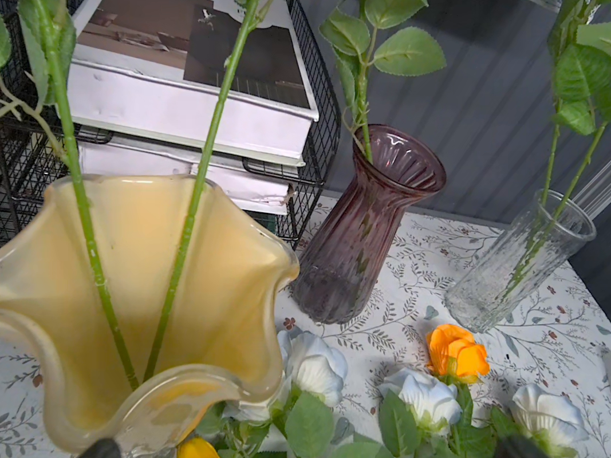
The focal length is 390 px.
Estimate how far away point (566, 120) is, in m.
0.34
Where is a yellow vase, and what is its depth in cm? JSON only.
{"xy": [125, 281], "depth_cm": 24.5}
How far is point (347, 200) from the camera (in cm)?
39.8
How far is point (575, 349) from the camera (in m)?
0.60
